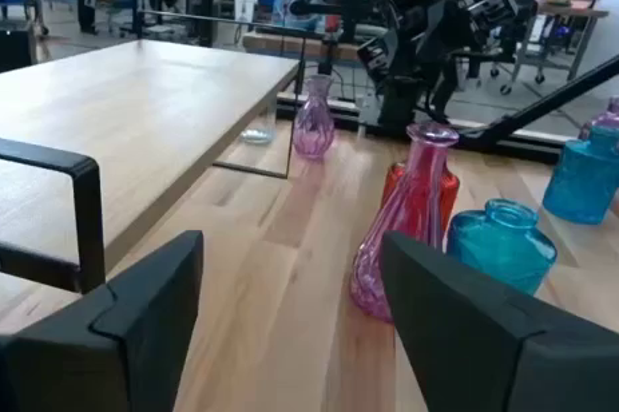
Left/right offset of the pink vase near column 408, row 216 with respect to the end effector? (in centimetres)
Right 9.3 centimetres.
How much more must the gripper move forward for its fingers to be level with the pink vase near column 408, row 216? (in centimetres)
17.6 centimetres.
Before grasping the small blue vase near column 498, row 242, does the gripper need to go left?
Nope.
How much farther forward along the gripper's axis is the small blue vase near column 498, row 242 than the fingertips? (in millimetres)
159 millimetres.
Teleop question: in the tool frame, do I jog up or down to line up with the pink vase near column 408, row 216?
Down.
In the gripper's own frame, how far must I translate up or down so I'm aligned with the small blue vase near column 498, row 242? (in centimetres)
Down 8.5 centimetres.
